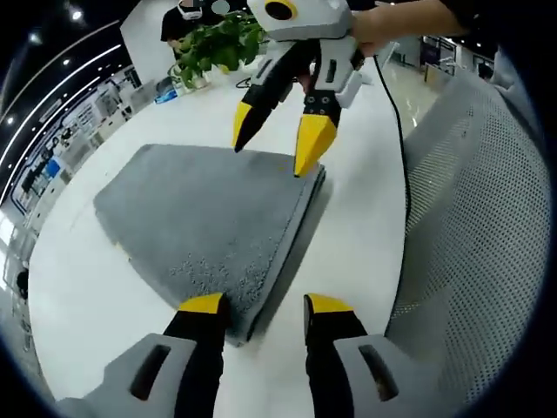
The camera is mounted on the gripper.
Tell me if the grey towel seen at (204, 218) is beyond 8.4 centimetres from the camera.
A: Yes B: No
A: Yes
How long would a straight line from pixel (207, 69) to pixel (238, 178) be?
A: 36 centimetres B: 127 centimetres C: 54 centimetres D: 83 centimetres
C: 54 centimetres
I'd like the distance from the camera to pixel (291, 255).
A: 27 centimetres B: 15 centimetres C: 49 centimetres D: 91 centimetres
B: 15 centimetres
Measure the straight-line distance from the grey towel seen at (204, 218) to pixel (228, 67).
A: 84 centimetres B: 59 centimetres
B: 59 centimetres
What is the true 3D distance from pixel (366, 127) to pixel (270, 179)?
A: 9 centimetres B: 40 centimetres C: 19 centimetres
C: 19 centimetres
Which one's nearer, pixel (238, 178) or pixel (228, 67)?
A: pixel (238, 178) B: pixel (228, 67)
A: pixel (238, 178)
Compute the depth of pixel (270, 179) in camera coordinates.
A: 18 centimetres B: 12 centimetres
A: 18 centimetres
